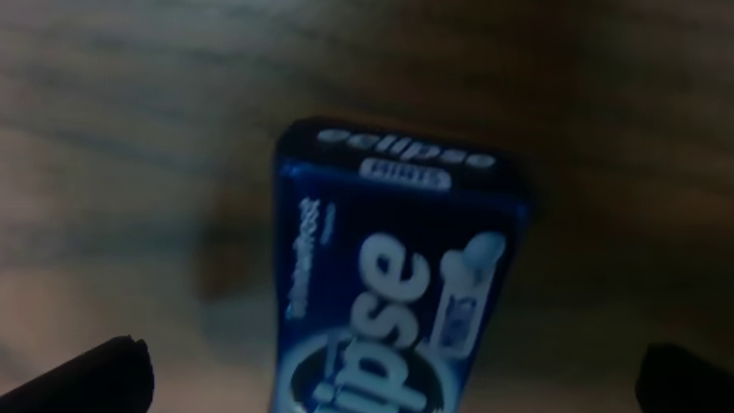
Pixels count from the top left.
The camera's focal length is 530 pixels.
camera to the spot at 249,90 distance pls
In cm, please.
about 9.3 cm

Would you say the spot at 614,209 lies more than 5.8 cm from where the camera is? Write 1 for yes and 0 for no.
1

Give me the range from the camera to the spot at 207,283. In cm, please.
about 11.1 cm

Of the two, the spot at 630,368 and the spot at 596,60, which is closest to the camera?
the spot at 596,60

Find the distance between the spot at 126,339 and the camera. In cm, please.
about 9.5 cm

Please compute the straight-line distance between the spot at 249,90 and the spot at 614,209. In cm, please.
about 7.0 cm

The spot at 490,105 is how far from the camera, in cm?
about 9.0 cm

